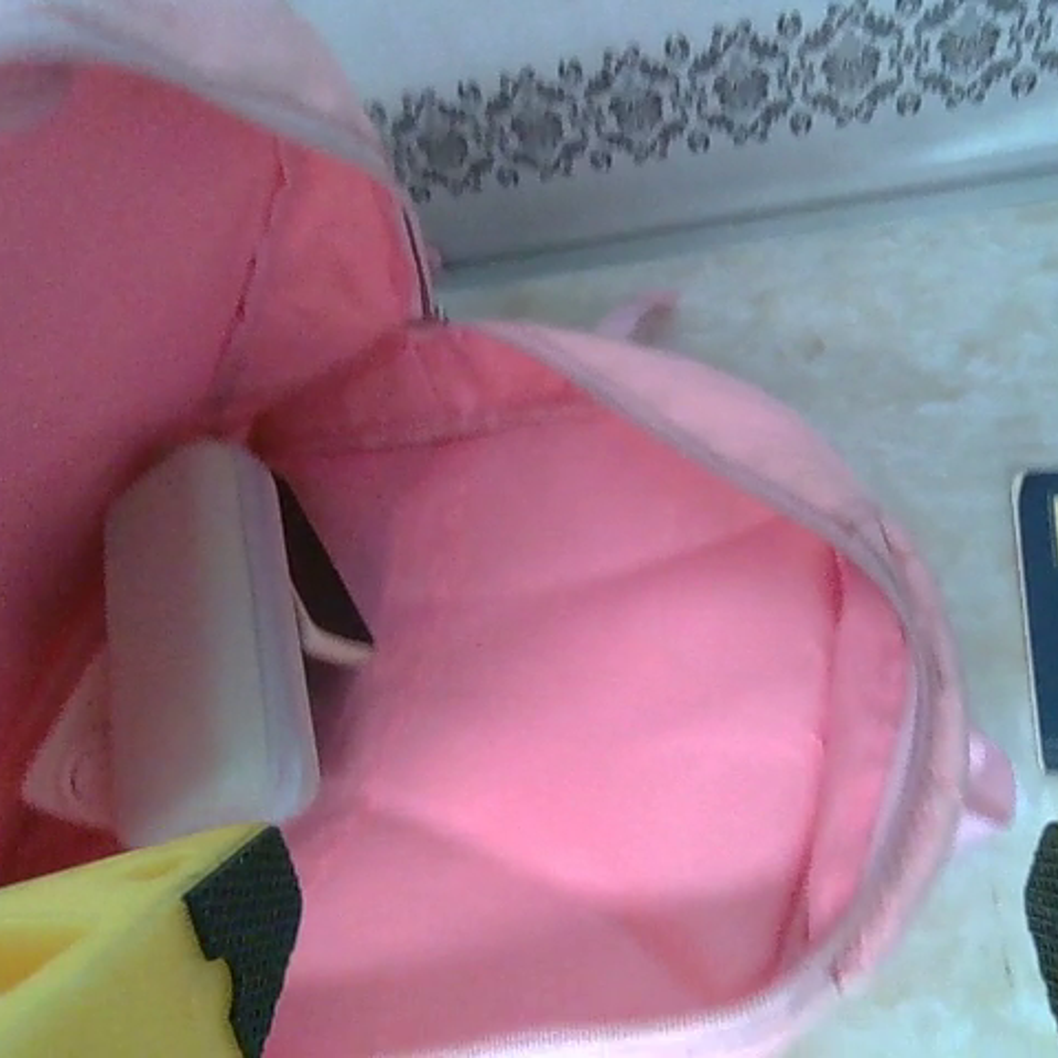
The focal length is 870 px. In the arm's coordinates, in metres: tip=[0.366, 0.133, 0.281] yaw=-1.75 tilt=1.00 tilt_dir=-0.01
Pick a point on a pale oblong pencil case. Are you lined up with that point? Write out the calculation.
Pale oblong pencil case: pixel (192, 640)
Spot straight below the gripper: (820, 972)
Offset right in the picture ≈ -0.197 m
Offset up in the picture ≈ 0.102 m
Picture right, in the arm's axes = (cos(yaw), sin(yaw)) = (cos(-1.75), sin(-1.75)) = (-0.178, -0.984)
Picture up, in the arm's axes = (-sin(yaw), cos(yaw)) = (0.984, -0.178)
Move = offset right × picture right + offset up × picture up = -0.197 × (-0.178, -0.984) + 0.102 × (0.984, -0.178) = (0.135, 0.176) m
New position = tip + move = (0.366, 0.133) + (0.135, 0.176) = (0.501, 0.309) m
Length of the move = √(0.135² + 0.176²) = 0.222 m
Lined up (within 0.02 m)? 0.222 ≥ 0.02, so no
